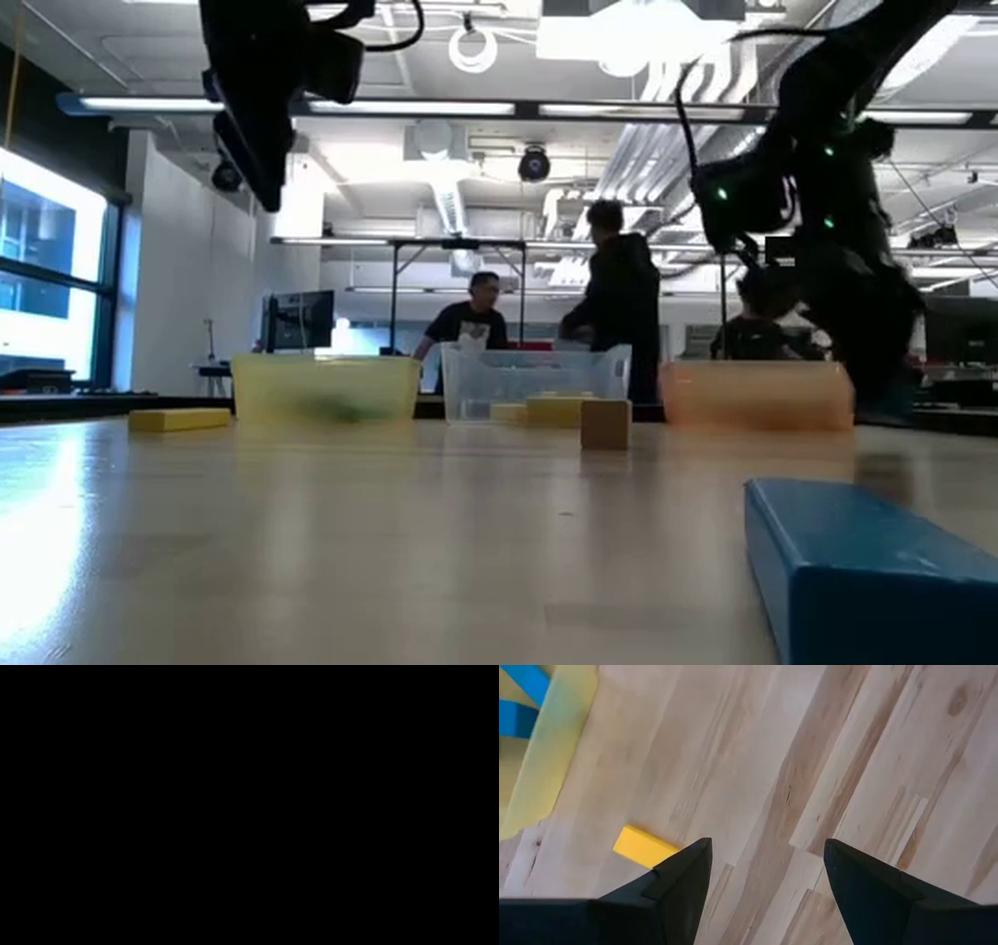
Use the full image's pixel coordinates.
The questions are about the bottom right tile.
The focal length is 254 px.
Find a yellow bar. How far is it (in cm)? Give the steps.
Position in the image: (643, 846)
Opposite edges: (638, 864), (653, 835)
Apparent size = √((653 - 638)² + (864 - 835)²) = 33 px
True size ≈ 3.4 cm
Distance = focal length · true size / apparent size = 254 · 3.4 / 33 = 26.2 cm
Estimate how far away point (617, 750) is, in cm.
25.8
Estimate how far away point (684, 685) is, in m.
0.255
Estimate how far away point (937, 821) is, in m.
0.295
